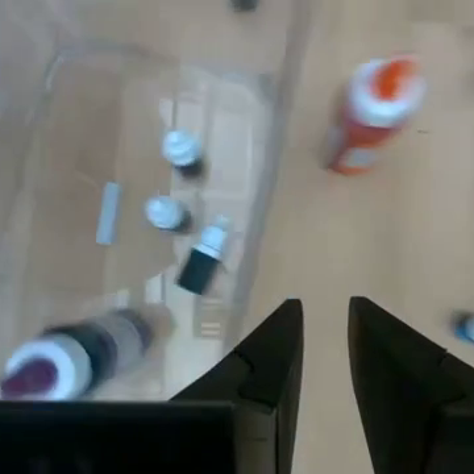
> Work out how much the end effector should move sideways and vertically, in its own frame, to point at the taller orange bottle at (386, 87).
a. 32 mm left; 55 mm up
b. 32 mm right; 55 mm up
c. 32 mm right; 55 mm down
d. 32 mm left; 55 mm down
b
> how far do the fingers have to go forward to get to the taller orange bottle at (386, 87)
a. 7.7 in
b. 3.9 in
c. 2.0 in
b
